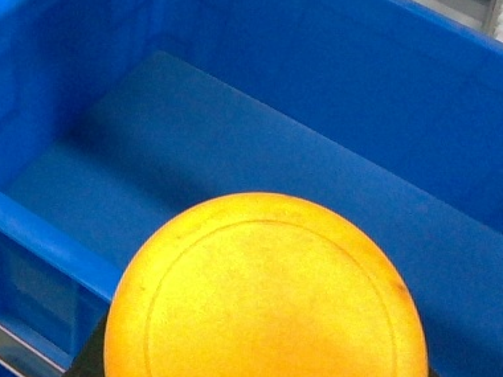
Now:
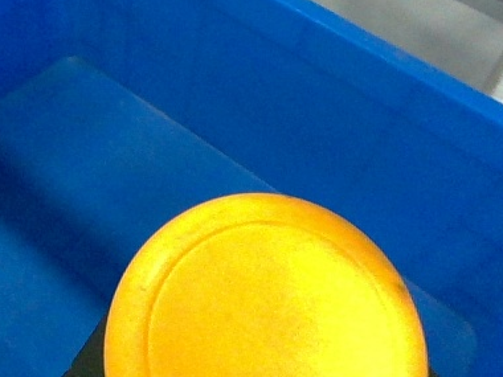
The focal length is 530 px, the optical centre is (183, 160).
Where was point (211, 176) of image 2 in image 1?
[296, 143]
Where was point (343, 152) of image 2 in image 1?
[418, 112]
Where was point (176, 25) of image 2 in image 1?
[277, 19]
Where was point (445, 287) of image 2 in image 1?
[492, 212]
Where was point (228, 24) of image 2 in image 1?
[329, 16]
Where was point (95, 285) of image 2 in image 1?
hidden
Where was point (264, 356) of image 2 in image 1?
moved
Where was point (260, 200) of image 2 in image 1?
on the gripper
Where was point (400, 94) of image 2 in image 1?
[473, 63]
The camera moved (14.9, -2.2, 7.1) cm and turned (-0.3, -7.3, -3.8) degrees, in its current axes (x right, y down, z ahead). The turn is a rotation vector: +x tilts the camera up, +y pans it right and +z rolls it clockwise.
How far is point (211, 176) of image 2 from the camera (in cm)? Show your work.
Same point in image 1: (296, 143)
Lens distortion: small
Without the rotation = (296, 143) rotated by (0.3, 7.3, 3.8) degrees = (370, 150)
Shift in x = 370 - 211 = 159 px
Pixels from centre = 370 - 183 = 187 px
Depth = (focal length × move right - pixels from centre × move ahead) / shift = (530 × 14.9 - 187 × 7.1) / 159 = (7897 - 1327.7) / 159 = 6569.3 / 159 = 41.3 cm
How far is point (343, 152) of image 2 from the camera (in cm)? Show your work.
Same point in image 1: (418, 112)
Lens distortion: small
Without the rotation = (418, 112) rotated by (0.3, 7.3, 3.8) degrees = (507, 125)
Shift in x = 507 - 343 = 164 px
Pixels from centre = 507 - 183 = 324 px
Depth = (focal length × move right - pixels from centre × move ahead) / shift = (530 × 14.9 - 324 × 7.1) / 164 = (7897 - 2300.4) / 164 = 5596.6 / 164 = 34.1 cm
